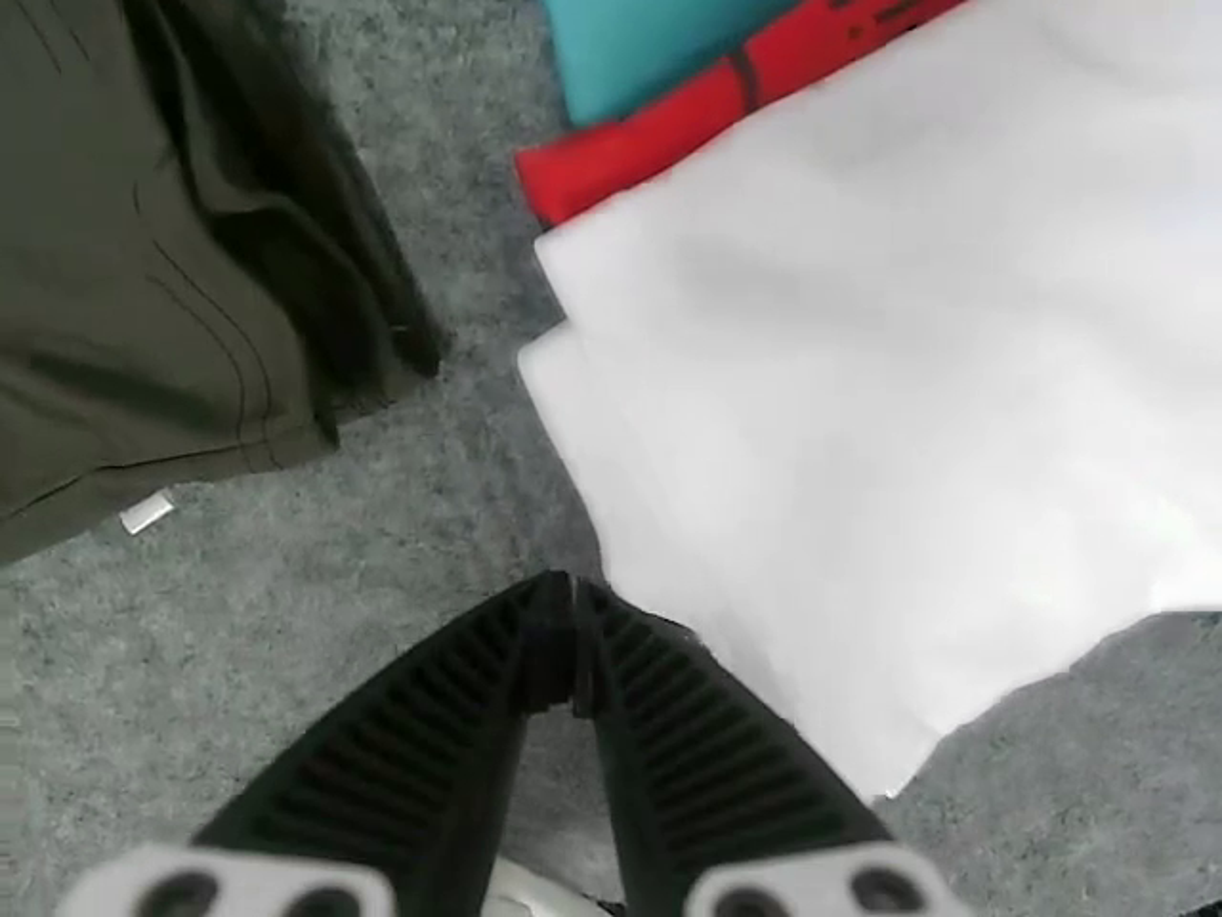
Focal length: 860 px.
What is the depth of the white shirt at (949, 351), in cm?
17.7
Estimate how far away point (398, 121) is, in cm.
20.3
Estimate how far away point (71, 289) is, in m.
0.21
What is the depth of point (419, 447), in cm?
23.1
